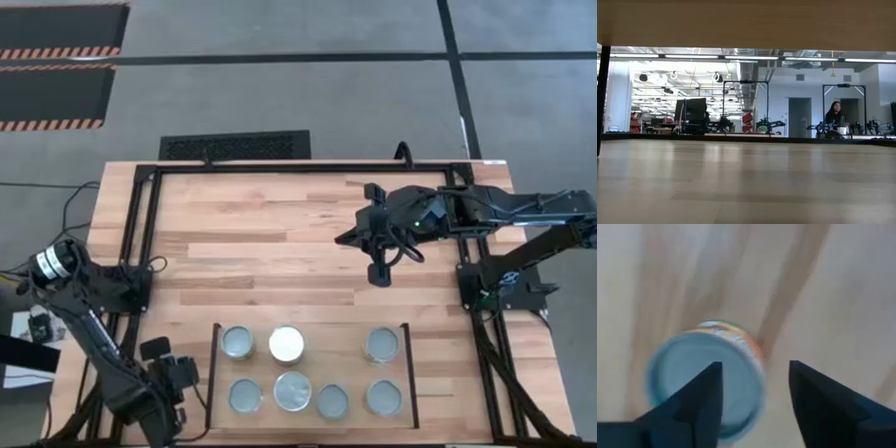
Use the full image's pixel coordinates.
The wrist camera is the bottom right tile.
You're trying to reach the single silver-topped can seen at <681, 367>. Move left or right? left
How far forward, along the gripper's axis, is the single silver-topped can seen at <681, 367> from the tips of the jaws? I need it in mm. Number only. 55
